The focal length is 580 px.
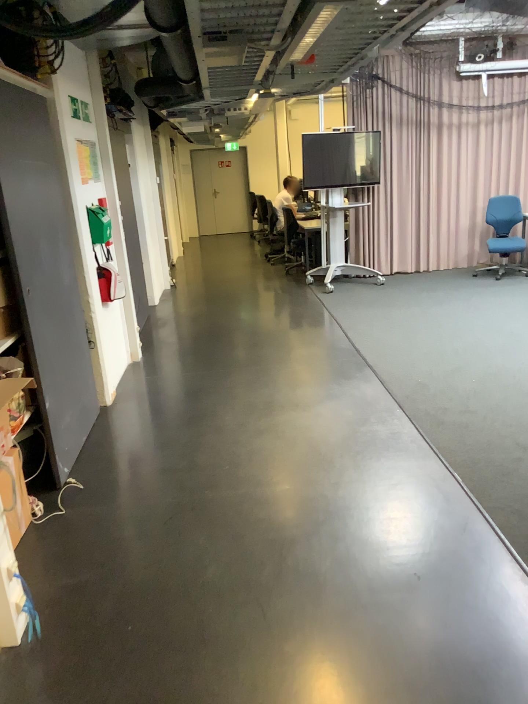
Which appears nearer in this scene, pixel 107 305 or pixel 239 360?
pixel 107 305

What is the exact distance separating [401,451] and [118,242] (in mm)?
2864

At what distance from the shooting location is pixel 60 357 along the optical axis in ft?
11.0

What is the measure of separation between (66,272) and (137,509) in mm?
1512

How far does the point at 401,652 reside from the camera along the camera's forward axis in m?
1.93

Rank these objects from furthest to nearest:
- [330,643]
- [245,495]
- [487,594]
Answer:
[245,495] → [487,594] → [330,643]

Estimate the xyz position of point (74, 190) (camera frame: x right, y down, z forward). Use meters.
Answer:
(-1.22, -1.00, 3.79)

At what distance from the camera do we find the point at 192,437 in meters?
3.57

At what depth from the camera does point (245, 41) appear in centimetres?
251

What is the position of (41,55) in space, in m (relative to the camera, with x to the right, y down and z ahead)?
(-1.29, -1.69, 3.41)

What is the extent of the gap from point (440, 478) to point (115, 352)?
106 inches

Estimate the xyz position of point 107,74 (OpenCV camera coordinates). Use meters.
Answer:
(-1.26, -2.19, 4.73)

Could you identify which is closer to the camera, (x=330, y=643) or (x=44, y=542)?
(x=330, y=643)

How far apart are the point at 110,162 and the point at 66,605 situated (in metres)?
3.51

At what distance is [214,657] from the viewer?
1959mm

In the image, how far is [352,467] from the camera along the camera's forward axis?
3088 millimetres

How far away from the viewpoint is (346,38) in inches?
125

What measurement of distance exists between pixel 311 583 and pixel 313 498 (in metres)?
0.60

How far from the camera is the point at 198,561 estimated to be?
2430mm

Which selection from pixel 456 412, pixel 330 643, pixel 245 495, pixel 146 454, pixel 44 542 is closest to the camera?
pixel 330 643

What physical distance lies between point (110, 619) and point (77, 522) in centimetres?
71

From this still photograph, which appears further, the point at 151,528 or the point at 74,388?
the point at 74,388

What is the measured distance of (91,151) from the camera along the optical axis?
14.1 ft
